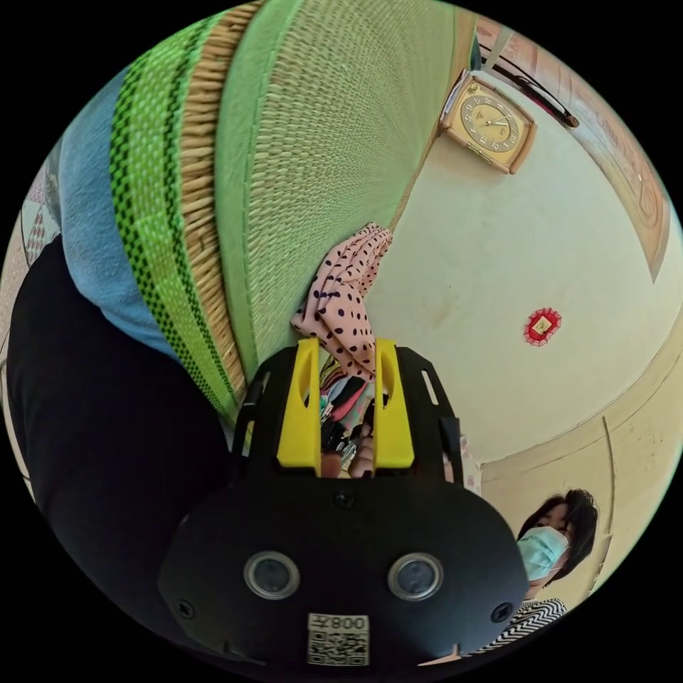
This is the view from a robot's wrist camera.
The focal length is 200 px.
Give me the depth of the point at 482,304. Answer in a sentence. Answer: Its depth is about 0.990 m.
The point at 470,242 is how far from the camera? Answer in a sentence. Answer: That's 0.804 m.
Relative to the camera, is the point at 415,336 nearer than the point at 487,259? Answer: No
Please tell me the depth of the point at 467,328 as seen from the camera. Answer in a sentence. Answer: The depth is 1.127 m.
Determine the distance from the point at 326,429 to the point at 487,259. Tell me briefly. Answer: roughly 1.379 m
